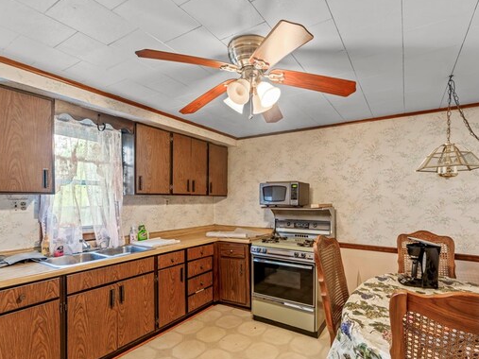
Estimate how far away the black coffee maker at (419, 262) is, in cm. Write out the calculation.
Edge pixels: (426, 241), (415, 287)
Actual size ≈ 32.0 cm
Size in the image = √((426 - 415)² + (287 - 241)²) = 47 px
Focal length ≈ 260 px
Depth = focal length × actual size / size in the image = 260 × 32.0 / 47 = 177.0 cm
